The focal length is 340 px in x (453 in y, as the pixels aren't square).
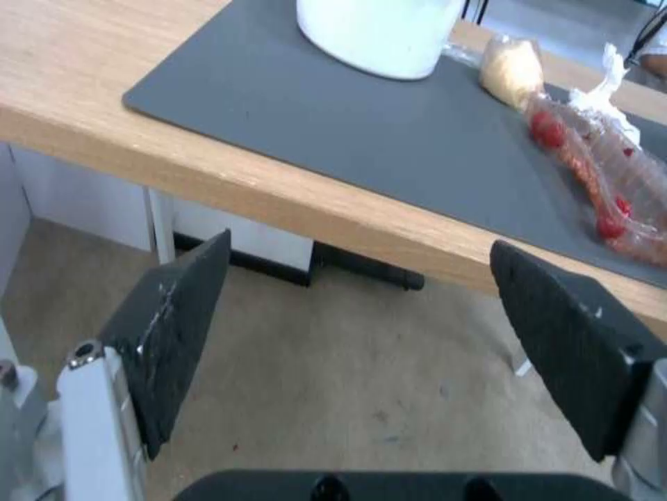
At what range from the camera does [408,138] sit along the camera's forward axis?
0.332 m

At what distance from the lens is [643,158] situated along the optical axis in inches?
13.45

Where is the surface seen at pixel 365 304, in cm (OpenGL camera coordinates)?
(12.4, -14.5, -127.1)

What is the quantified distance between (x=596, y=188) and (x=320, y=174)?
24.6cm

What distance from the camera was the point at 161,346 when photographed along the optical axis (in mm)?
84

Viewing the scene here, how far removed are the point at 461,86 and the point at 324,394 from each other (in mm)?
777

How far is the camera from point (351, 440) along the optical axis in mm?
963

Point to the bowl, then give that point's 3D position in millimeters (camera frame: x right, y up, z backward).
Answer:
[379,31], at (52, 182, -370)

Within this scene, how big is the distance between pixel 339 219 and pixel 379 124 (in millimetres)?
122

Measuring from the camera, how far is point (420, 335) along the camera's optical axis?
124.2 cm

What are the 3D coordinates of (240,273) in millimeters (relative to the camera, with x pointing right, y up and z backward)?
(-332, -57, -1222)

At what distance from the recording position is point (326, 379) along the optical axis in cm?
105.5

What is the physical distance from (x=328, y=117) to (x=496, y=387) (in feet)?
3.728

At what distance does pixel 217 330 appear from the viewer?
1.069 m

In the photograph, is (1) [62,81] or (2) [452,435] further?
(2) [452,435]

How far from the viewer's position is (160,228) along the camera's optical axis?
1060 mm

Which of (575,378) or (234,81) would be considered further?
(234,81)

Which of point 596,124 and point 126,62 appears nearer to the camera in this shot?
point 126,62
